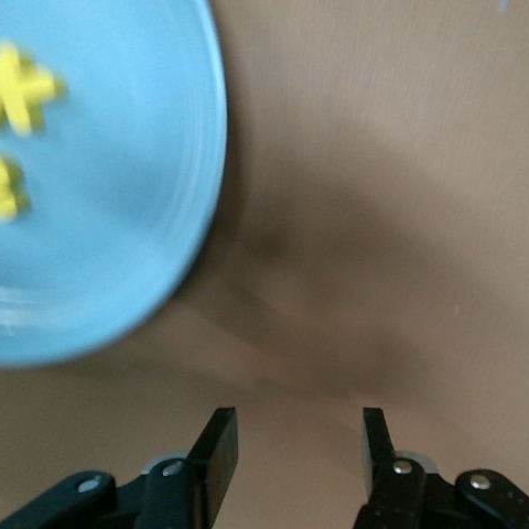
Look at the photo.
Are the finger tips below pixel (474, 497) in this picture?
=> No.
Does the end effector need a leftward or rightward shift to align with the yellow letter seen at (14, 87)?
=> Left.
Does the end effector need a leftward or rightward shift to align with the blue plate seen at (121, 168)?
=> Left.
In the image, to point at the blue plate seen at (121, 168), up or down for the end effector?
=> Up.
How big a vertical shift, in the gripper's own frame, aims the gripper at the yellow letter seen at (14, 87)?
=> Up by 130 mm.
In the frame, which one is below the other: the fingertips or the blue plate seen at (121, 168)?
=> The fingertips.
